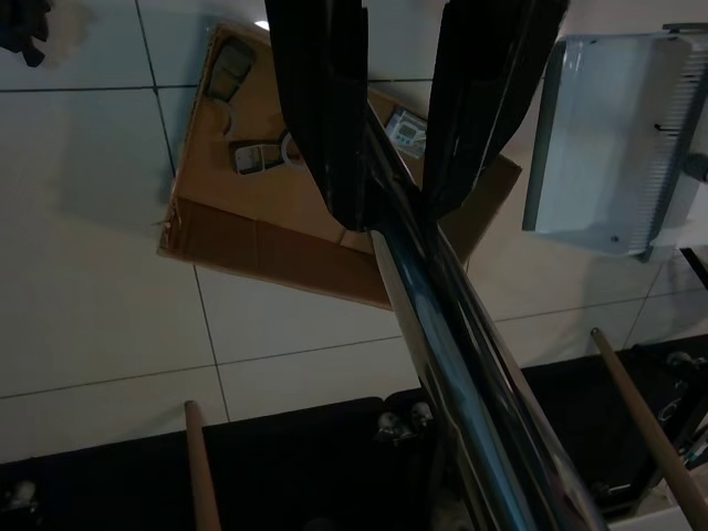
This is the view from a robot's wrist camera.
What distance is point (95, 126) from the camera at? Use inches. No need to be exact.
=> 24 in.
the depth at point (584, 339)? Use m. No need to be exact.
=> 1.11 m.
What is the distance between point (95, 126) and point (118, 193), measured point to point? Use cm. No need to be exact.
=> 10 cm.
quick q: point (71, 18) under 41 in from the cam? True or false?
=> True.
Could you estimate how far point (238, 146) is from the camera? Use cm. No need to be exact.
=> 66 cm.
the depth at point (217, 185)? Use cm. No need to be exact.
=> 69 cm.
